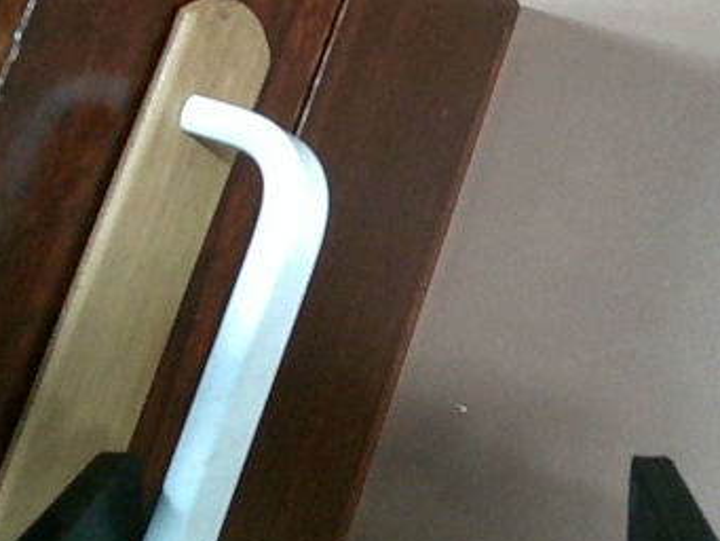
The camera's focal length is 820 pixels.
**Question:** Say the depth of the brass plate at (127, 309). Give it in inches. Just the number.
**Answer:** 6.3

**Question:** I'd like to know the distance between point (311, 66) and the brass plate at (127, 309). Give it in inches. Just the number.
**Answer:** 2.9

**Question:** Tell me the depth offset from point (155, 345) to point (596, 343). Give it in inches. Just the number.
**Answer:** 4.0

